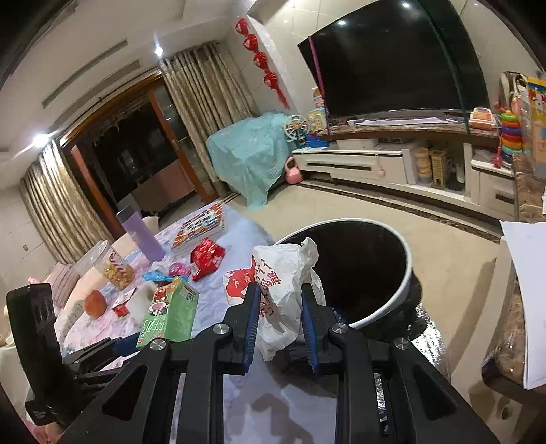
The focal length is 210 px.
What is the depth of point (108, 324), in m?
0.381
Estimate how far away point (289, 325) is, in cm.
11.7
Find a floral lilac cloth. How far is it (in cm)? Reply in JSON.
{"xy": [212, 301], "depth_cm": 31.2}
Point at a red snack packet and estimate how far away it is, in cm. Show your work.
Pixel: (206, 256)
Edge pixels: (192, 279), (216, 242)
Size in pixels = sqrt((216 - 192)^2 + (279 - 242)^2) = 44 px
Physical size ≈ 8.6 cm
Distance from the camera = focal length * physical size / size in pixels = 210 * 8.6 / 44 = 41.0 cm
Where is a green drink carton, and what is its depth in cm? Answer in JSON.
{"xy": [170, 312], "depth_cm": 17.5}
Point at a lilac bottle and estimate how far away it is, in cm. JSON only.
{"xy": [140, 234], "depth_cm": 51.3}
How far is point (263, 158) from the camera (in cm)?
186.2
